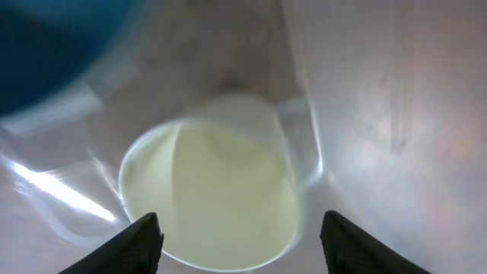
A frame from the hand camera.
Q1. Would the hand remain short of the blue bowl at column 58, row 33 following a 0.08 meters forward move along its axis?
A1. yep

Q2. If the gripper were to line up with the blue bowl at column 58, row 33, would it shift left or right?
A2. left

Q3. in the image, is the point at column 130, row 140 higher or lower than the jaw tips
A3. higher

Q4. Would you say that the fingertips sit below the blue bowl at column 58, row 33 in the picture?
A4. yep

